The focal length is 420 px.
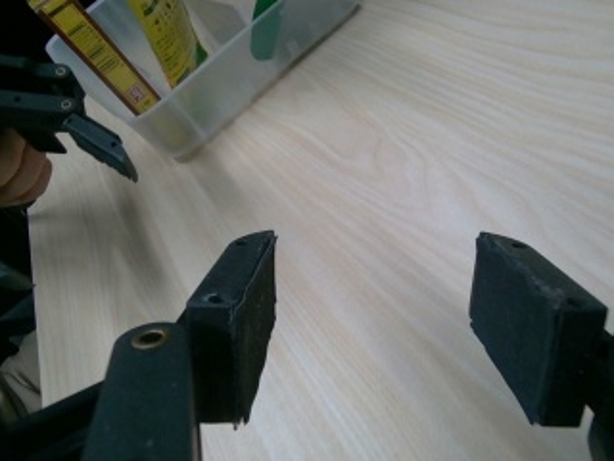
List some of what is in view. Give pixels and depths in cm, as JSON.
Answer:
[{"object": "pouch", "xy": [167, 33], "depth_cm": 29.9}, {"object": "bin", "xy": [215, 87], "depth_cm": 31.1}]

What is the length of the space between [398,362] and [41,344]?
245mm

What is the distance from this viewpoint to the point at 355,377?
0.176 metres

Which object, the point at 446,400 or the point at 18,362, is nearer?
the point at 446,400

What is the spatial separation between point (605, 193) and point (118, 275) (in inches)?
11.34

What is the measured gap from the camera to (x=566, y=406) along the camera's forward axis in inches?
2.77

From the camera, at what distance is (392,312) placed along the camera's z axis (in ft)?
0.606

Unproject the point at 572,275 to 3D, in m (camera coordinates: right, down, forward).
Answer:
(0.105, 0.018, 0.158)

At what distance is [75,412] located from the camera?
64 millimetres

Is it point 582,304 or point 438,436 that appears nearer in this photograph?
point 582,304

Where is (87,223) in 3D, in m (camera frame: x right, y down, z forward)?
(-0.179, -0.005, 0.352)

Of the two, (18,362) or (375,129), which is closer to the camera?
(375,129)

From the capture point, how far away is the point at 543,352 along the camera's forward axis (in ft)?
0.228

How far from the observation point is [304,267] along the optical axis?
222 millimetres

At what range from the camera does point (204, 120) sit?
0.321 metres

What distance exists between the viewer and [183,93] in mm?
296

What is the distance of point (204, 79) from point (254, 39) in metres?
0.048

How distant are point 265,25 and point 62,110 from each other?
156 millimetres
